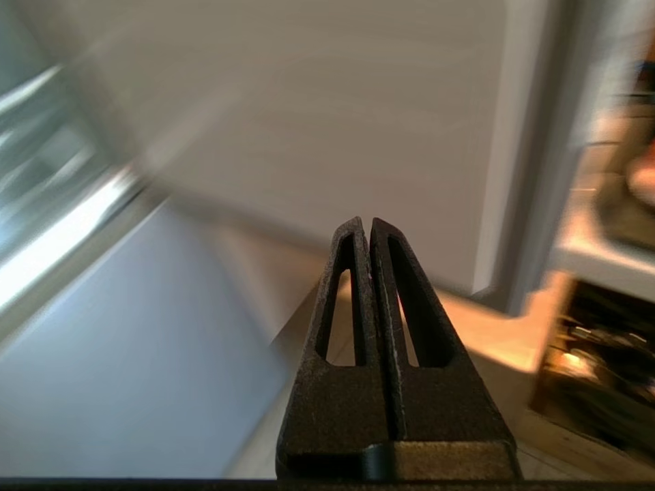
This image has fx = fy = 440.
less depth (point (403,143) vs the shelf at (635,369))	Point (403,143)
